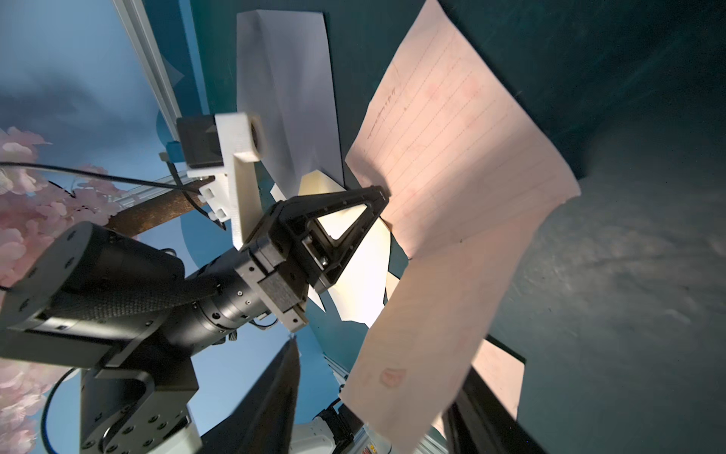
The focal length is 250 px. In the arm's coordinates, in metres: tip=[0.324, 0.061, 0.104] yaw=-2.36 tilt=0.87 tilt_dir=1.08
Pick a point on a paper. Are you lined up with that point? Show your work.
Paper: pixel (475, 175)
Spot straight below the gripper: (492, 232)
Error right in the image: about -0.018 m
Error up in the image: about 0.025 m
Image right, in the arm's axes = (cos(yaw), sin(yaw)) = (cos(-2.36), sin(-2.36)) = (-0.710, -0.704)
Image up, in the arm's axes = (-sin(yaw), cos(yaw)) = (0.704, -0.710)
Move = error right * image right + error up * image up = -0.018 * (-0.710, -0.704) + 0.025 * (0.704, -0.710) = (0.030, -0.005) m
New position = tip + move = (0.324, 0.061) + (0.030, -0.005) = (0.354, 0.056) m
Distance to move = sqrt(0.030^2 + (-0.005)^2) = 0.030 m
Lined up (within 0.02 m)? 0.030 >= 0.02, so no
